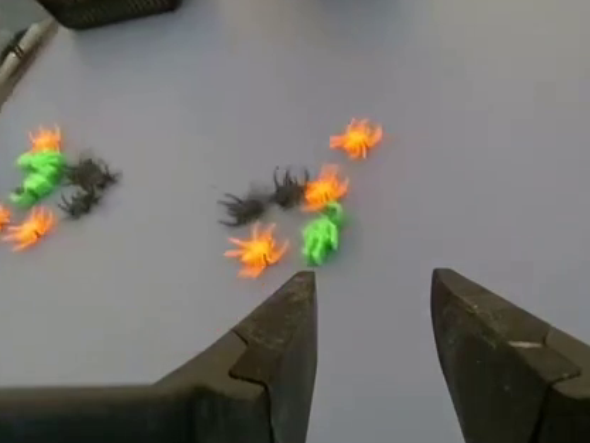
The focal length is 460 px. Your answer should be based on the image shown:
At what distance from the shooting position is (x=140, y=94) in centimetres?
39.0

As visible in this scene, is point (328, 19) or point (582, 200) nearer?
point (582, 200)

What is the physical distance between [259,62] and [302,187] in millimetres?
150

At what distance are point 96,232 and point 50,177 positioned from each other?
0.074m

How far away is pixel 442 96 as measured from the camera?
29.3cm

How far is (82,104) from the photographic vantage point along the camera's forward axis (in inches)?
15.90

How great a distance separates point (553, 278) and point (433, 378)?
7.2 cm

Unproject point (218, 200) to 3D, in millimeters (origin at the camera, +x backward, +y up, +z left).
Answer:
(-288, 13, 46)

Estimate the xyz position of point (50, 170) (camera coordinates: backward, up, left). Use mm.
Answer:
(-339, 36, 173)

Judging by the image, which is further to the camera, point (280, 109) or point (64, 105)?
point (64, 105)

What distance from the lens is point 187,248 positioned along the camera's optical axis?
0.886 feet

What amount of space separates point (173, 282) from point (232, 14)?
0.946 feet

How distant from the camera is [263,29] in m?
0.404

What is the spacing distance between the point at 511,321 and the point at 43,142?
1.247 ft

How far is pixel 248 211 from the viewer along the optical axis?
0.274m

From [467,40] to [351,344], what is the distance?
0.788 feet

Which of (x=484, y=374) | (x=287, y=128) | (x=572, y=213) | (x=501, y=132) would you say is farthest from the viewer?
(x=287, y=128)

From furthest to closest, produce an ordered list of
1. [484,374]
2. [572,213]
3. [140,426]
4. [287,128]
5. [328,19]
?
[328,19]
[287,128]
[572,213]
[484,374]
[140,426]

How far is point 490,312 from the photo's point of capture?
0.078 meters

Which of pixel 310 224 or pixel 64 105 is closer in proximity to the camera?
pixel 310 224

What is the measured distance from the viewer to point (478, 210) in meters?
0.233

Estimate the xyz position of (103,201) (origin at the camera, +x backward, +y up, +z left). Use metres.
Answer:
(-0.316, 0.013, 0.127)

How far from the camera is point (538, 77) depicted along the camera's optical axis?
281 millimetres
